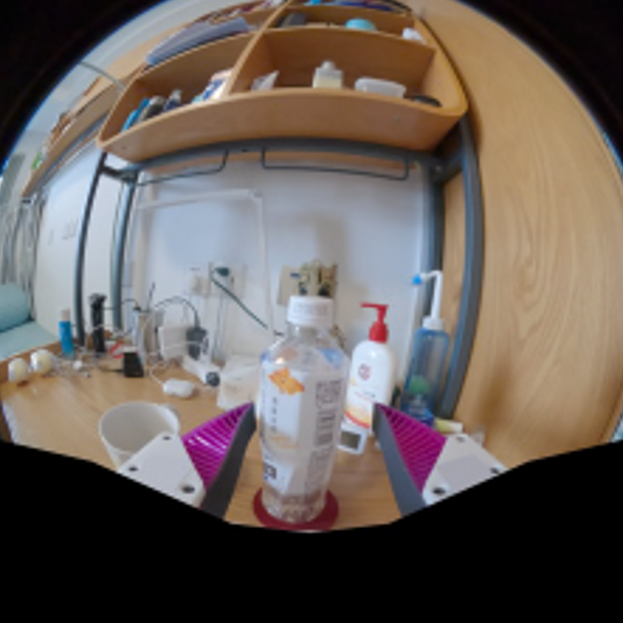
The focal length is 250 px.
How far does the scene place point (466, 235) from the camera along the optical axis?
1.086 feet

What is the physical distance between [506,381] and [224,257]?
61.4 cm

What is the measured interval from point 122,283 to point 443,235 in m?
0.888

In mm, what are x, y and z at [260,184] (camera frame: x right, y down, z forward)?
(-123, -308, 534)

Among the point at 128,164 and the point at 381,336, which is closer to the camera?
the point at 381,336

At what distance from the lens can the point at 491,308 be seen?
29.7 centimetres

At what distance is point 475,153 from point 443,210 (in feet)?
0.605

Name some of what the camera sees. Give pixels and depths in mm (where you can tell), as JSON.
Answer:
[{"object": "white tiled wall", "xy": [263, 207]}, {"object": "tall wooden panel", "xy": [545, 235]}, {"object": "wooden counter", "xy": [66, 418]}, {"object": "power outlet", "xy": [198, 283], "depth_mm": 567}]

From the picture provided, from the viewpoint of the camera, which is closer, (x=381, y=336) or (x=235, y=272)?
(x=381, y=336)

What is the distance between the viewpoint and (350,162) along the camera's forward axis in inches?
18.86

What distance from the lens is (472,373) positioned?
1.087 feet

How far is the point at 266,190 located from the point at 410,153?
1.117 feet

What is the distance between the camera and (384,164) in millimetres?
465

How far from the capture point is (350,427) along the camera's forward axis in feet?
0.968

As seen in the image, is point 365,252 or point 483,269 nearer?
point 483,269

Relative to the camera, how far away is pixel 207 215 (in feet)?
1.811

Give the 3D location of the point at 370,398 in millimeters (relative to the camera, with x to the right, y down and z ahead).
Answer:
(82, 122, 322)

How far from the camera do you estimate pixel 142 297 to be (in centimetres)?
59.9
